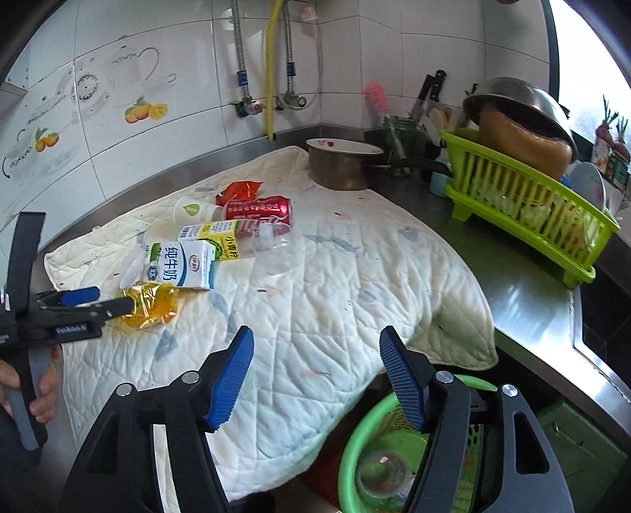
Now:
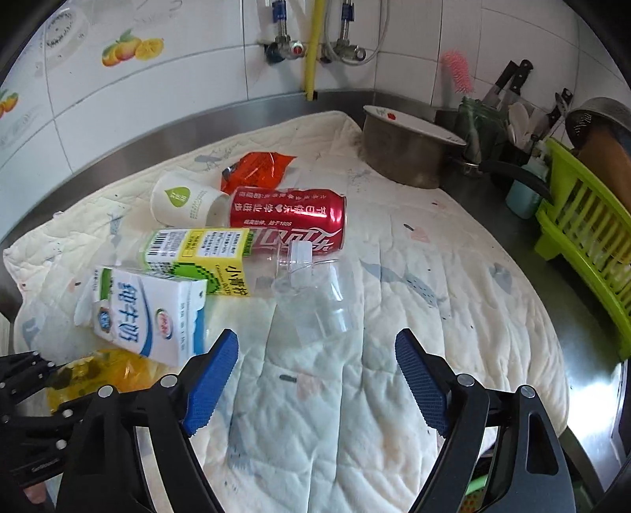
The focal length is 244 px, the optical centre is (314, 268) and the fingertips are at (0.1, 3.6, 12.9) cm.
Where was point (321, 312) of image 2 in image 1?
[280, 259]
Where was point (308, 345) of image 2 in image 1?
[273, 275]
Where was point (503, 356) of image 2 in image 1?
[402, 271]
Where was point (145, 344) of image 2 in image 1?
[181, 278]
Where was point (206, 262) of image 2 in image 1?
[214, 236]
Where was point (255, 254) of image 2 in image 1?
[241, 236]
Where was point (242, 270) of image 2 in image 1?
[235, 239]
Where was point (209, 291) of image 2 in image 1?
[216, 257]
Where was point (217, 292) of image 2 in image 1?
[220, 258]
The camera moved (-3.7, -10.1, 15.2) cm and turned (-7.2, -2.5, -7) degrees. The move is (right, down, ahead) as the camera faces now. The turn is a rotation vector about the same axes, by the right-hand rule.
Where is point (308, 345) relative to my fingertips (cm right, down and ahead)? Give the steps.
Match in image 1: (273, 275)
Lens distortion: small
Corrected for the turn = (273, 275) rotated by (7.2, 2.5, 7) degrees = (285, 240)
Shift in y = 240 − 345 = -105 px
Pixels from centre = 240 − 268 = -28 px
Depth = (focal length × move down − pixels from centre × move ahead) ÷ shift = (244 × (-10.1) − (-28) × 15.2) ÷ (-105) = (-2464.4 − (-425.6)) ÷ (-105) = -2038.8 ÷ (-105) = 19.4 cm
Right of the camera ≈ -0.5 cm
Down from the camera ≈ 6.3 cm
From the fingertips = (right, down, depth) − fingertips = (-0.5, 6.3, 19.4) − (0.1, 3.6, 12.9) = (-0.6, 2.7, 6.5) cm
Between the fingers? no
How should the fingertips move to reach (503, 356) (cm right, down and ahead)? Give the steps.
Match in image 1: (402, 271)
Lens distortion: too large to triangulate
Estimated depth ≈ 16.1 cm
Right of the camera ≈ 17.2 cm
Down from the camera ≈ 8.0 cm
From the fingertips = (right, down, depth) − fingertips = (17.2, 8.0, 16.1) − (0.1, 3.6, 12.9) = (17.1, 4.4, 3.2) cm
Between the fingers? no
